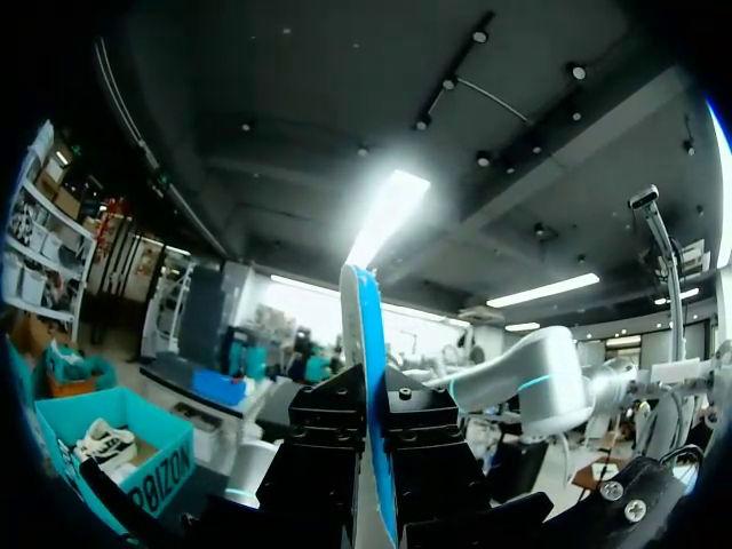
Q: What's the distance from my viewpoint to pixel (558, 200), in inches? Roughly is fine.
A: approximately 71 inches
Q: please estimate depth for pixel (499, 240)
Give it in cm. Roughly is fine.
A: approximately 248 centimeters
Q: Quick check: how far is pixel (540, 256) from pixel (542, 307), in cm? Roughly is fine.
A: approximately 195 centimeters
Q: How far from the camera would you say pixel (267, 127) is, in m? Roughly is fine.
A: approximately 1.78 meters
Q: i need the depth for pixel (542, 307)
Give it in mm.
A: approximately 3914 millimeters
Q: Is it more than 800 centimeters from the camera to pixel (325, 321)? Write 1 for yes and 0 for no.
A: 0
